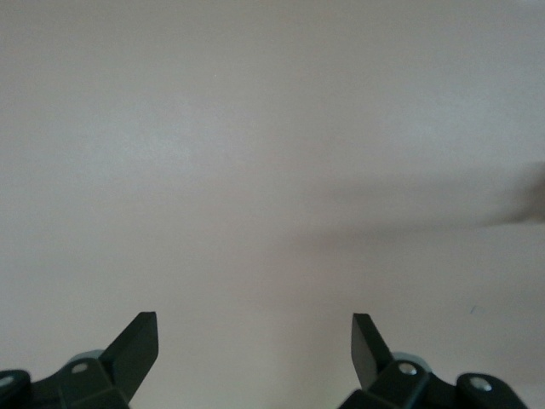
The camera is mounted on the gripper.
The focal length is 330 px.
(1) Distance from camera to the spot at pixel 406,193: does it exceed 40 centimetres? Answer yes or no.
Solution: Yes.
